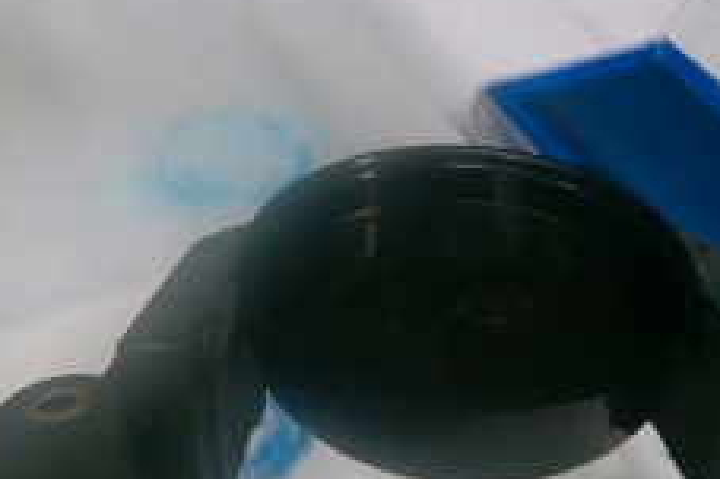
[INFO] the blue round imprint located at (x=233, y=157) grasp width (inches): 1.9
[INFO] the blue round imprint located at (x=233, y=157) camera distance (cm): 22.4
